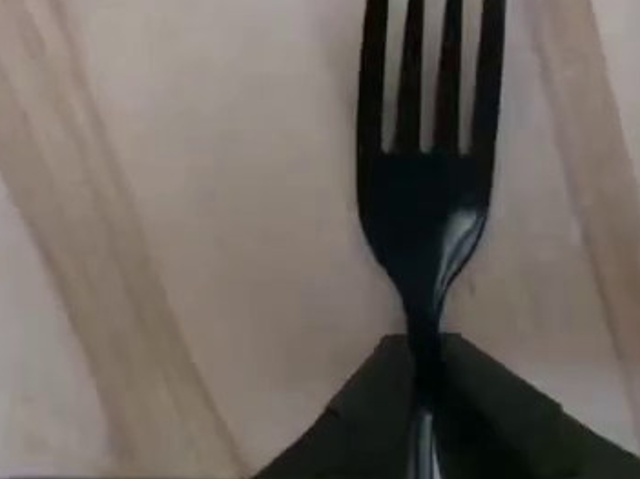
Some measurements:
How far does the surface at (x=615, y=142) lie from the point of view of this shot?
9.9 cm.

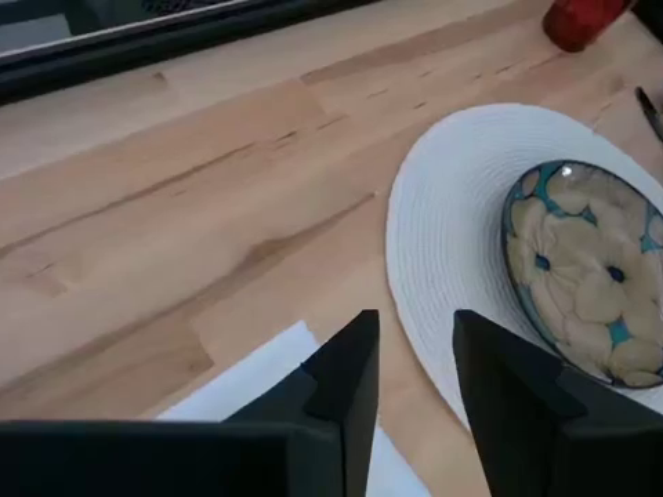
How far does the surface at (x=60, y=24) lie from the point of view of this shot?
35.5 cm.

